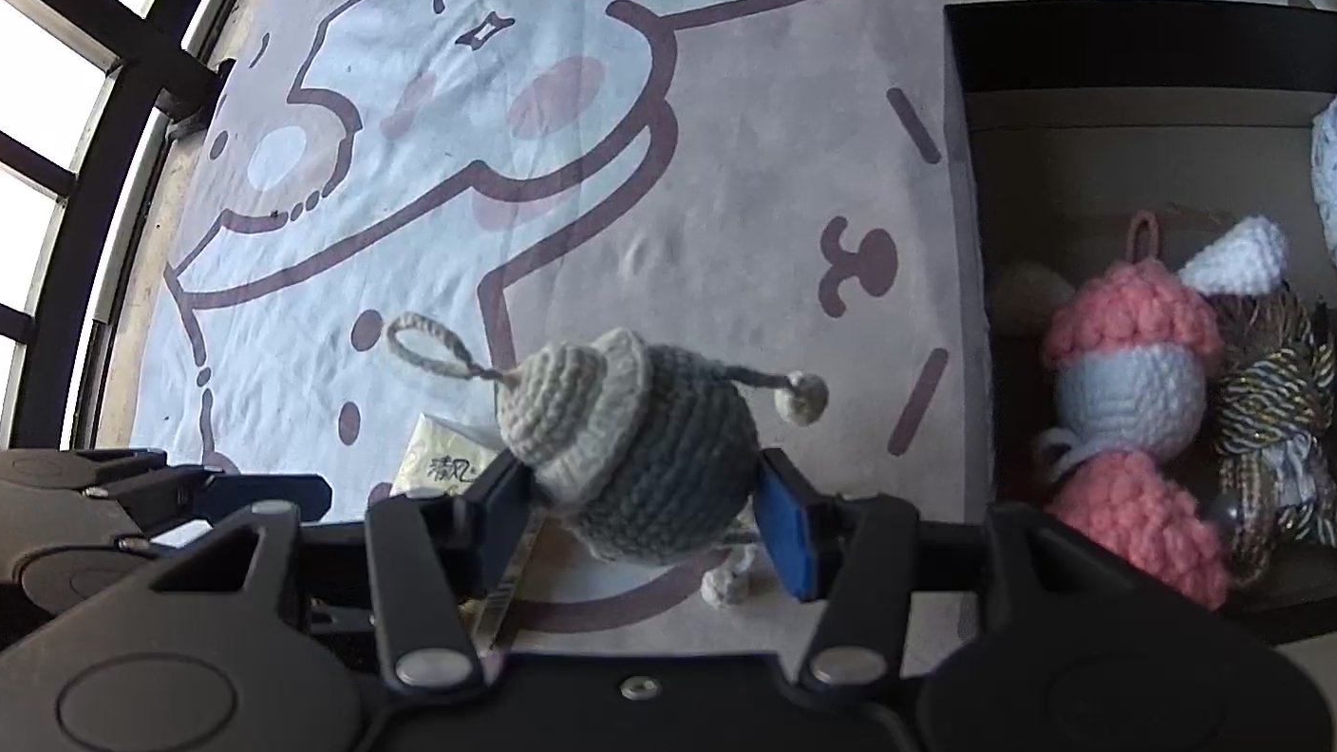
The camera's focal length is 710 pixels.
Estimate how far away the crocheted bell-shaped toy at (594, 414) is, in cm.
13.6
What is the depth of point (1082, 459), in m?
0.15
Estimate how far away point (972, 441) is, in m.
0.19
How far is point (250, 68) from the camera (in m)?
0.46
